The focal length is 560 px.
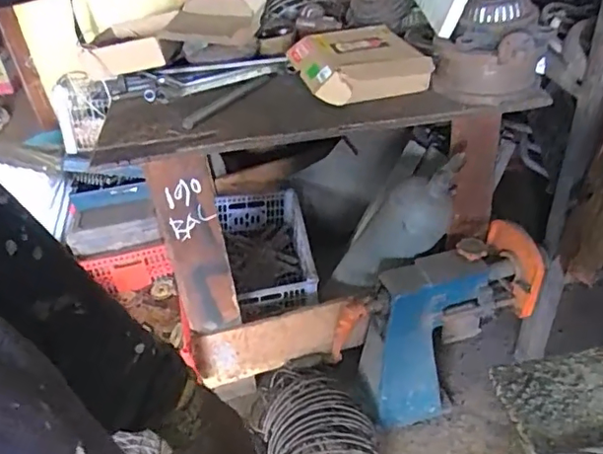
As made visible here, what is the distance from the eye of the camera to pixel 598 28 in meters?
1.004

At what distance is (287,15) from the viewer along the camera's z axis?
4.939ft

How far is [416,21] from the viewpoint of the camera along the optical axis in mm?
1324

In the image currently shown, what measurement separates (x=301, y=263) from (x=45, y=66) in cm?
109.6

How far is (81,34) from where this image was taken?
1792 mm

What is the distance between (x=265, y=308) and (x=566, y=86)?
868 mm

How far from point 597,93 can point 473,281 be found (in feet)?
1.459

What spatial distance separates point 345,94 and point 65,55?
3.688 feet

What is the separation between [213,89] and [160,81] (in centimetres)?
12.6

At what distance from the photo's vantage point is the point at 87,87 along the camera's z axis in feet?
4.953

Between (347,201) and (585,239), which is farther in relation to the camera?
(347,201)

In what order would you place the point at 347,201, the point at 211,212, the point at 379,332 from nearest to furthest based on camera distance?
1. the point at 211,212
2. the point at 379,332
3. the point at 347,201

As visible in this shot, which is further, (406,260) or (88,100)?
(88,100)

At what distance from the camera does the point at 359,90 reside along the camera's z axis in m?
1.115

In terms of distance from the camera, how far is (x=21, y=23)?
181.8 cm

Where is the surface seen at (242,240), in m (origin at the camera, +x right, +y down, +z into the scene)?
(-0.181, 0.041, 1.721)

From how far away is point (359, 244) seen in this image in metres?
1.342

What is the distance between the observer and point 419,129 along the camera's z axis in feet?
4.906

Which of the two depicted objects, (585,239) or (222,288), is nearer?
(585,239)

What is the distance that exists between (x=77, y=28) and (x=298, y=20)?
78.6 centimetres

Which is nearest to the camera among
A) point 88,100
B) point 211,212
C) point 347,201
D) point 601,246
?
point 601,246

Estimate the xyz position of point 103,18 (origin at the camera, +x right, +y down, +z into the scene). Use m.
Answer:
(-0.667, -0.704, 1.879)

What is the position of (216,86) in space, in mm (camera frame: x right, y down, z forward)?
(-205, -338, 1341)
